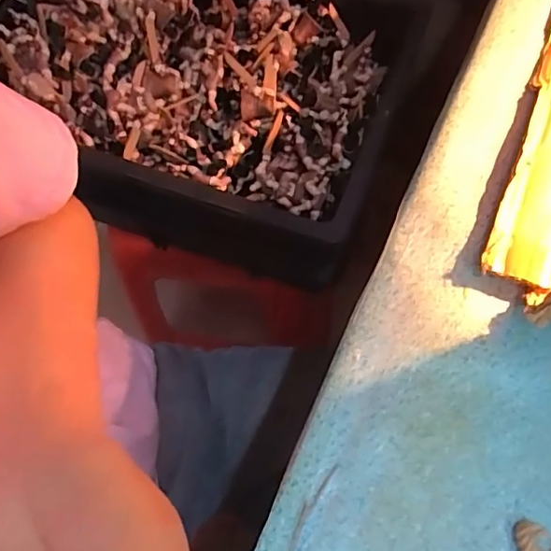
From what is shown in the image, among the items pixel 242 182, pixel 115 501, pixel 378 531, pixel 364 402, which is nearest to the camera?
pixel 115 501

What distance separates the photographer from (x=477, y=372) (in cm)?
27.3

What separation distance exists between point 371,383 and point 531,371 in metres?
0.085

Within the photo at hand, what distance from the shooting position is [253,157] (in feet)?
1.924

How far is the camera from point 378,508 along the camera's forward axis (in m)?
0.251

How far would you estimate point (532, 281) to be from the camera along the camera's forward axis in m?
0.280

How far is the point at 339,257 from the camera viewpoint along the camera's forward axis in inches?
19.15

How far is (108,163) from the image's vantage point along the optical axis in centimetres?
51.8

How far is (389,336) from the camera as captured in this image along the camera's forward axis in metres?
0.285

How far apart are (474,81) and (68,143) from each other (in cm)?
25.8

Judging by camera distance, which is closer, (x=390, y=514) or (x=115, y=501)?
(x=115, y=501)

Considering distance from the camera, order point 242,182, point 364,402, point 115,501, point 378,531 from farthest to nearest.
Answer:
point 242,182
point 364,402
point 378,531
point 115,501

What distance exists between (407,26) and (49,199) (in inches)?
19.43

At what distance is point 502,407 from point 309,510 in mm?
114

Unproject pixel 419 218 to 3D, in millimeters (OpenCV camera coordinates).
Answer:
(87, -33, 314)

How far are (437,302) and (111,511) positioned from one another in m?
0.202

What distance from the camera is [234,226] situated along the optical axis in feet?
1.672

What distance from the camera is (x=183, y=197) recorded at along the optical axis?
0.504 meters

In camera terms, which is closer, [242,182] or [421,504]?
[421,504]

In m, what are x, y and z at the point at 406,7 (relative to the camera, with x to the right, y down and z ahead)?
(0.146, -0.294, 0.598)

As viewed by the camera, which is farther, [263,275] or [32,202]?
[263,275]

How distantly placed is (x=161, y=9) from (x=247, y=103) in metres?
0.149

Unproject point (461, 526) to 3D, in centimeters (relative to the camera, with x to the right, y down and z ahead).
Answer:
(9.1, 12.2, 24.4)
